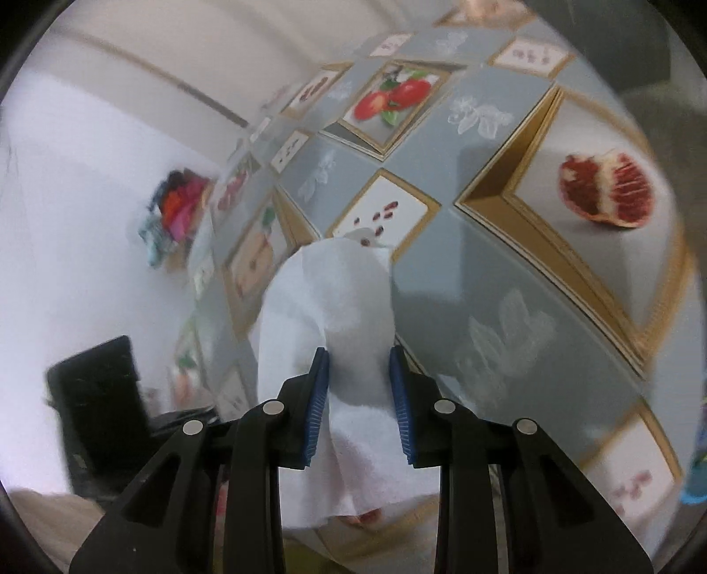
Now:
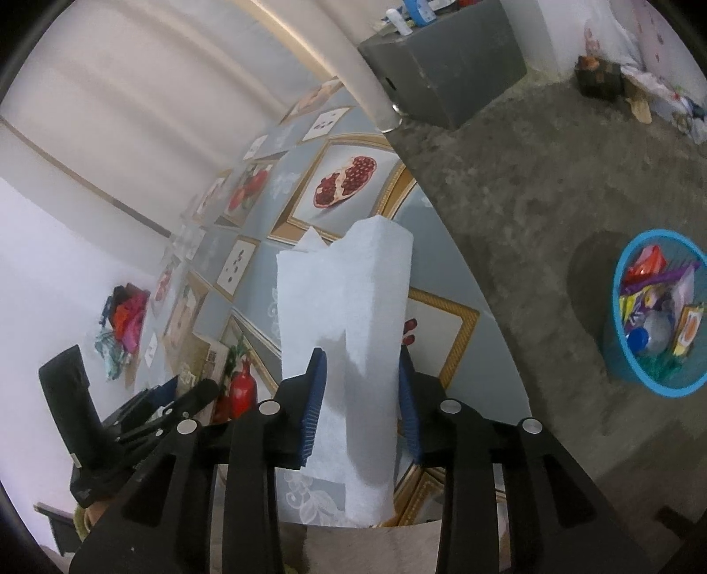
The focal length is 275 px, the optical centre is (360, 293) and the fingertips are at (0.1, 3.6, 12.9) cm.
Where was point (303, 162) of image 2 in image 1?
[516, 99]
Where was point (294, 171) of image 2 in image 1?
[498, 107]
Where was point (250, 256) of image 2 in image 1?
[416, 222]
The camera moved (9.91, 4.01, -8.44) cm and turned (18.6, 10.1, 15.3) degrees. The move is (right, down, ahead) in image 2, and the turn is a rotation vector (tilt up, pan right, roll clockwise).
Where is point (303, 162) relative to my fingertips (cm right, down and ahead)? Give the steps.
Same point in image 1: (516, 99)
Lens distortion: too large to triangulate
Depth by eye ≈ 25.2 cm
Right of the camera ≈ -5.8 cm
Down from the camera ≈ -13.4 cm
From the fingertips = (right, down, depth) - fingertips = (-5.8, -13.4, 25.2) - (0.1, 3.6, 12.9) = (-5.9, -17.0, 12.3) cm
If I closed now, would that point be between the fingertips? no
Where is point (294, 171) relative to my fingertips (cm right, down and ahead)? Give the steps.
Same point in image 1: (498, 107)
Lens distortion: too large to triangulate
Depth by eye ≈ 25.2 cm
Right of the camera ≈ -6.6 cm
Down from the camera ≈ -12.3 cm
From the fingertips = (right, down, depth) - fingertips = (-6.6, -12.3, 25.2) - (0.1, 3.6, 12.9) = (-6.7, -15.9, 12.3) cm
If I closed now, would that point be between the fingertips? no
